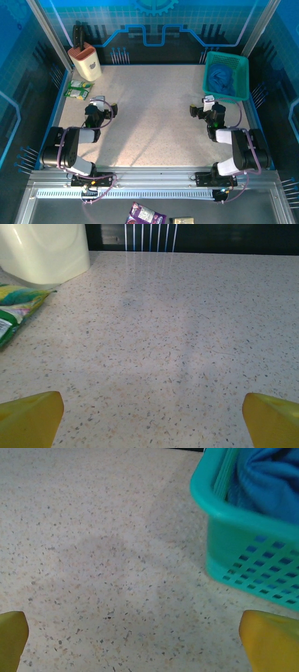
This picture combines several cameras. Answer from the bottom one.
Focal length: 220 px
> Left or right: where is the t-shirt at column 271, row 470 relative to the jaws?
Right for the t-shirt at column 271, row 470.
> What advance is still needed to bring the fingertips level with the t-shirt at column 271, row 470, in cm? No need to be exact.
Approx. 14 centimetres.
